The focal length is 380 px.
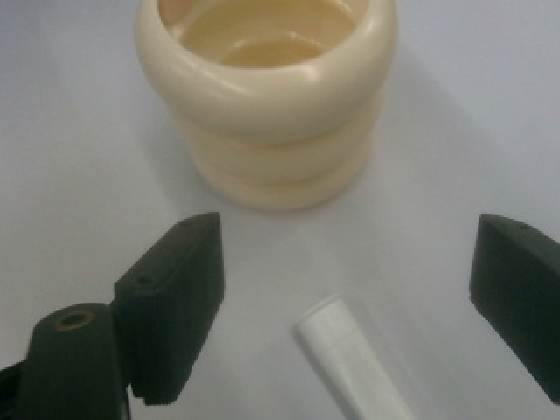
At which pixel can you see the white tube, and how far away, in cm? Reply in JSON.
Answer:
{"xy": [345, 361], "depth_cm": 18.4}

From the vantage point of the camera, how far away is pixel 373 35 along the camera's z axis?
134 millimetres

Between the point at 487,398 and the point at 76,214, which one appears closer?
the point at 487,398

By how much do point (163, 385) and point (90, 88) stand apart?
243mm

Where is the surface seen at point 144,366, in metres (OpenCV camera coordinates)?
(-0.024, 0.028, 0.071)

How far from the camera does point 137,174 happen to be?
23.3 cm

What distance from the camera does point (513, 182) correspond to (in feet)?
0.705

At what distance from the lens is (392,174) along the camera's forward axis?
222mm

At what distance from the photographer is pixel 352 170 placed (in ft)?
0.680

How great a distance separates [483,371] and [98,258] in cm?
20.8

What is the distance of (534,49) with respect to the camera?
0.829 feet

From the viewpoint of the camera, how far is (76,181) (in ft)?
0.768

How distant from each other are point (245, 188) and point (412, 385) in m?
0.127

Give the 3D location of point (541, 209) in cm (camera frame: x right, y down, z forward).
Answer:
(15.2, -0.1, 20.7)

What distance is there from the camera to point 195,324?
0.269 feet

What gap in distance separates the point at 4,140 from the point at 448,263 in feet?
0.902

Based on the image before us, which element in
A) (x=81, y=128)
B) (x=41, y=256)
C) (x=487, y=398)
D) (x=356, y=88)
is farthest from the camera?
(x=81, y=128)

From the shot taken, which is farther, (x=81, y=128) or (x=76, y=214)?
(x=81, y=128)
